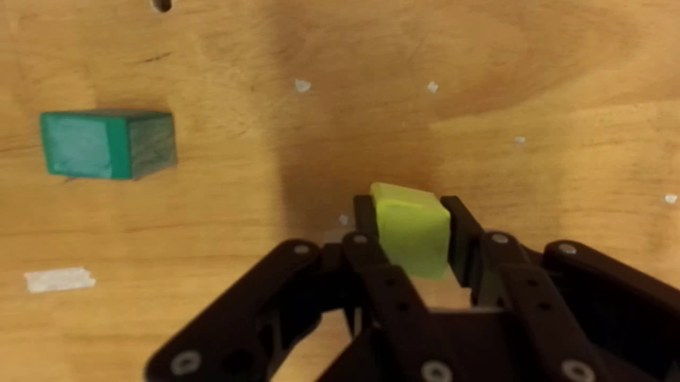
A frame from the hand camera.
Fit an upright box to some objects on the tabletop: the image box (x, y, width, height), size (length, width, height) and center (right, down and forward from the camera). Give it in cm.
- green block: [40, 109, 136, 70]; [3.9, 2.8, 4.1]; [-10.3, -2.5, 18.2] cm

